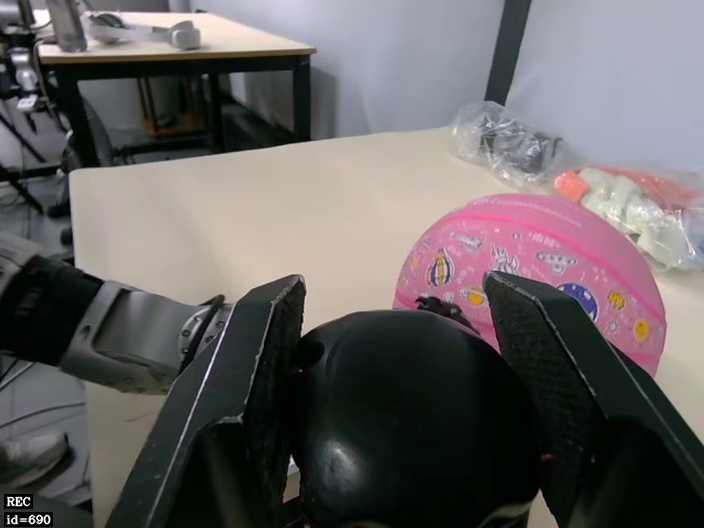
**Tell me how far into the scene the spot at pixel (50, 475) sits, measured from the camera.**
About 37.3 inches

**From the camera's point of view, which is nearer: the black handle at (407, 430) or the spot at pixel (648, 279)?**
The black handle at (407, 430)

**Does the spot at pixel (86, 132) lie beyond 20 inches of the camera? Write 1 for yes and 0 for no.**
1

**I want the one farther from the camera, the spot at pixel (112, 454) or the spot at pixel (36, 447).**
The spot at pixel (36, 447)

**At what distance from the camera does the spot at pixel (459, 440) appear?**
About 2.5 inches

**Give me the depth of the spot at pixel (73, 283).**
About 10.2 inches

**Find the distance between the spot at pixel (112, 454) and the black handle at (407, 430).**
About 11.8 inches

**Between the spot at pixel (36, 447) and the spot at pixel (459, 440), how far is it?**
About 48.1 inches

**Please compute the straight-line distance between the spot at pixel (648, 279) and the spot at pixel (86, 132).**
About 58.0 inches

